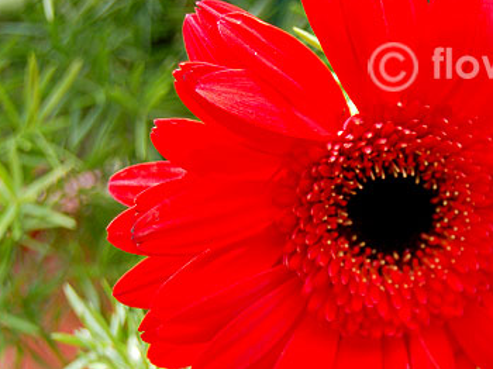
**Question:** What's the range from the camera to the flower center disc at (396,224), in inches?
**Answer:** The flower center disc at (396,224) sits about 10.1 inches away.

**Question:** What's the camera depth reading for the black flower center at (392,214), in inches?
**Answer:** That's 10.1 inches.

**Question:** Could you estimate how far the point at (382,145) is from the camera, in inches?
**Answer:** Estimated at 9.2 inches.

**Question:** What's the depth of the point at (482,297) in this frame, in inches?
**Answer:** Around 9.5 inches.

**Question:** Determine whether the point at (142,238) is located at a distance greater than 5 inches from the camera. (yes/no)
**Answer:** Yes.

**Question:** need distance the point at (482,297) to the flower center disc at (396,224)
Answer in inches.
**Answer:** It comes to 1.0 inches.

